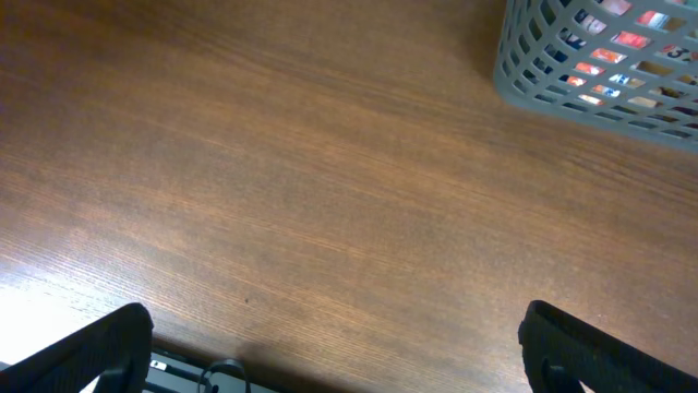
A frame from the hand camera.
<question>Next, the distance between the spot at column 113, row 254 and the spot at column 308, row 159. Use inches.</question>
<answer>roughly 9.1 inches</answer>
<question>Nearer to camera: the spot at column 275, row 193, or the spot at column 549, row 356?</question>
<answer>The spot at column 549, row 356, by the look of it.</answer>
<question>Kindly provide the distance between the spot at column 275, row 193 and the spot at column 265, row 287. Use inches.</question>
<answer>They're about 4.0 inches apart.</answer>
<question>Where along the depth axis is the spot at column 71, row 241, counting from the camera (inches)?</question>
<answer>Depth: 14.8 inches.</answer>
<question>What is the distance between the camera and the spot at column 113, row 254 (inches)?</question>
<answer>The camera is 14.8 inches from the spot at column 113, row 254.</answer>
<question>What's the spatial distance between the spot at column 549, row 356 and the spot at column 71, row 241 (inches)?</question>
<answer>It comes to 18.0 inches.</answer>
<question>Guess how far the spot at column 308, row 159 is from the lens. Use inches.</question>
<answer>15.8 inches.</answer>
<question>The spot at column 641, row 118 closer than 10 inches to the lens? (Y/N)</question>
<answer>N</answer>
